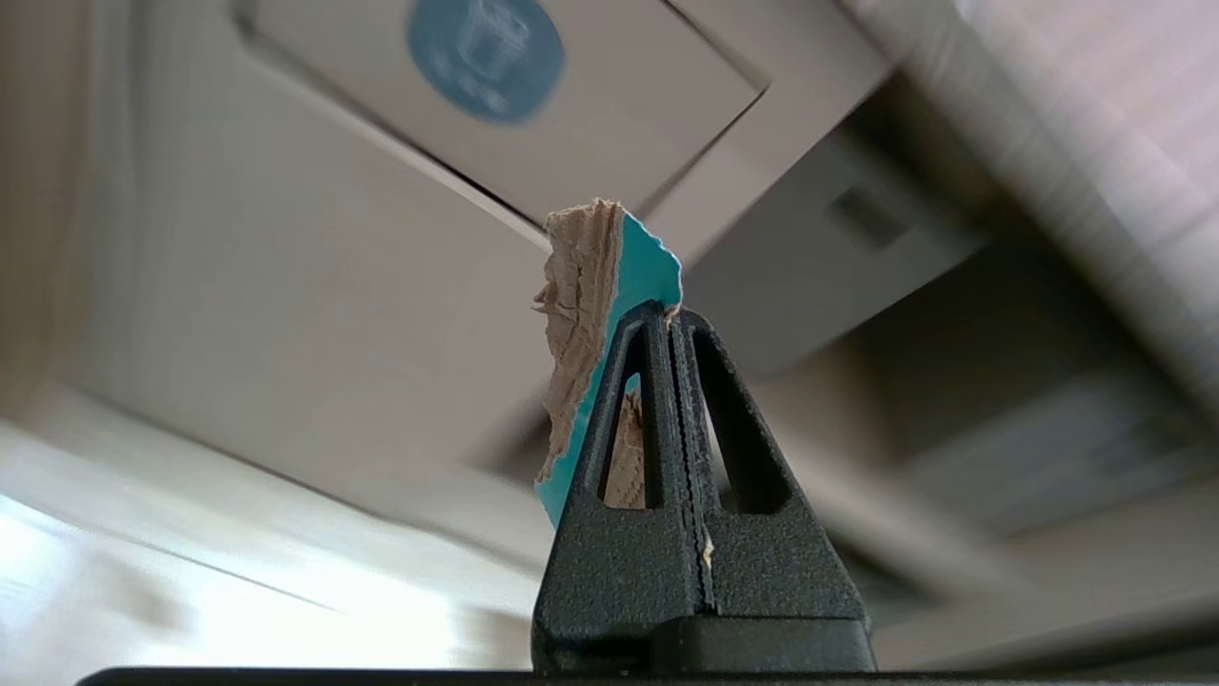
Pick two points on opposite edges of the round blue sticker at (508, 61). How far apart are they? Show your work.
True span ≈ 10.2 cm
Edge pixels: (414, 61), (564, 61)
Span in the image = 564 − 414 = 150 px
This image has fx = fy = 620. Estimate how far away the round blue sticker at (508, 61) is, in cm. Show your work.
Distance from the camera = focal length × true span / span in the image = 620 × 10.2 / 150 = 42.2 cm
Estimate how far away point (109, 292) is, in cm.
56.5
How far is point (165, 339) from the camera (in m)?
0.638
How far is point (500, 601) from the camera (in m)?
0.893
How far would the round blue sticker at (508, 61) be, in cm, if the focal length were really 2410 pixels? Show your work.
Distance from the camera = focal length × true span / span in the image = 2410 × 10.2 / 150 = 163.9 cm
